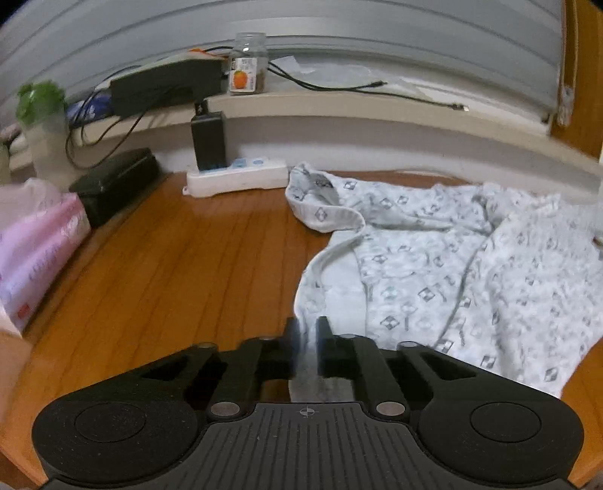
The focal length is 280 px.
I want to know how far the wooden table at (169, 264) is from the camera.
[a] 11.1 cm [b] 22.9 cm
-> [b] 22.9 cm
I need to know if pixel (95, 355) is closer than 9 cm to the camera.
[a] No [b] Yes
-> [a] No
Can you tell how far the cream sill at (339, 101) is from the camera?
[a] 45.9 cm [b] 30.7 cm
-> [b] 30.7 cm
Guess how far pixel (303, 134) is from the lens.
[a] 37.0 cm [b] 75.0 cm [c] 307.5 cm [d] 151.8 cm
-> [a] 37.0 cm
For the log: distance between the cream sill at (339, 101) and the wooden table at (169, 264)?
[a] 16.4 cm [b] 26.4 cm [c] 10.1 cm
-> [b] 26.4 cm
What's the spatial distance between pixel (303, 134) and pixel (130, 66)?
[a] 35.0 cm [b] 8.5 cm [c] 17.2 cm [d] 70.9 cm
-> [a] 35.0 cm
